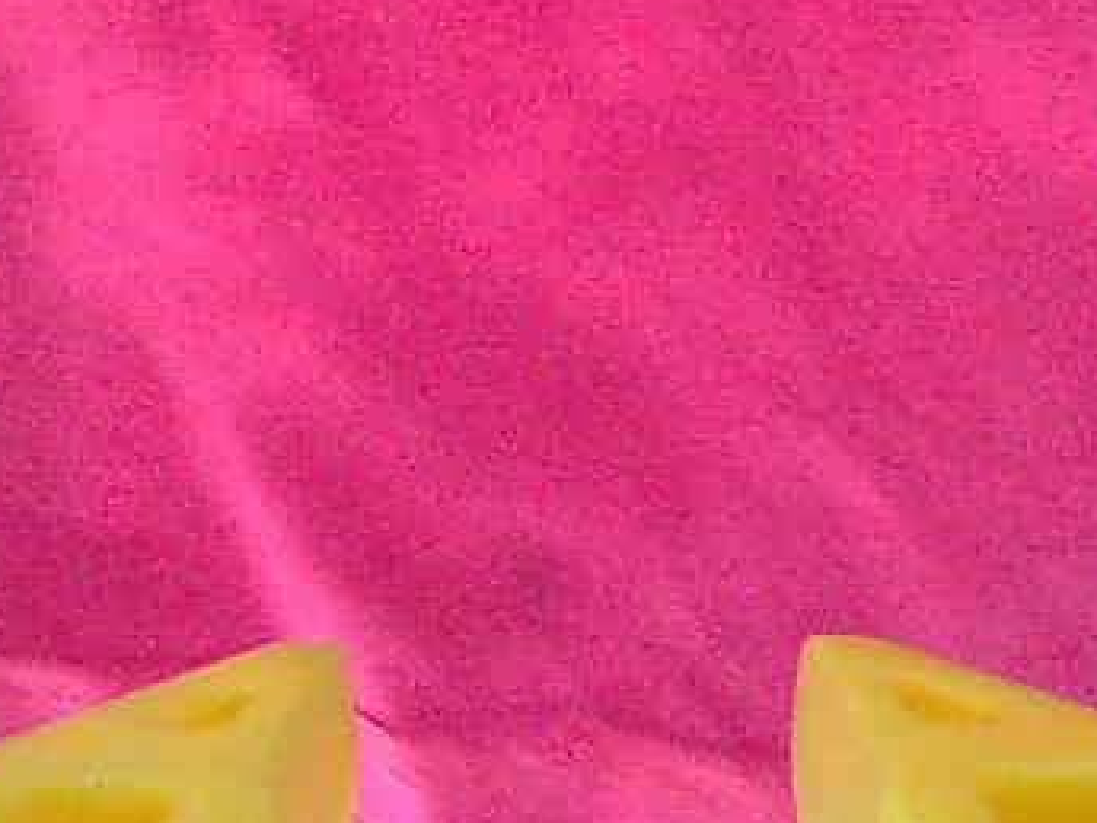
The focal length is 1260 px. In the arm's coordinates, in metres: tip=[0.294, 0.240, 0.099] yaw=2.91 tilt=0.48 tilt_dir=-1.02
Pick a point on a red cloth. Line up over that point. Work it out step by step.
Red cloth: pixel (550, 84)
Where the gripper would land: (784, 413)
Gap right in the picture ≈ -0.033 m
Gap up in the picture ≈ 0.045 m
Picture right, in the arm's axes = (cos(yaw), sin(yaw)) = (cos(2.91), sin(2.91)) = (-0.973, 0.230)
Picture up, in the arm's axes = (-sin(yaw), cos(yaw)) = (-0.230, -0.973)
Move = gap right × picture right + gap up × picture up = -0.033 × (-0.973, 0.230) + 0.045 × (-0.230, -0.973) = (0.022, -0.051) m
New position = tip + move = (0.294, 0.240) + (0.022, -0.051) = (0.316, 0.189) m
Distance to move = √(0.022² + (-0.051)²) = 0.056 m
Lined up before moving (within 0.02 m)? 0.056 ≥ 0.02, so no
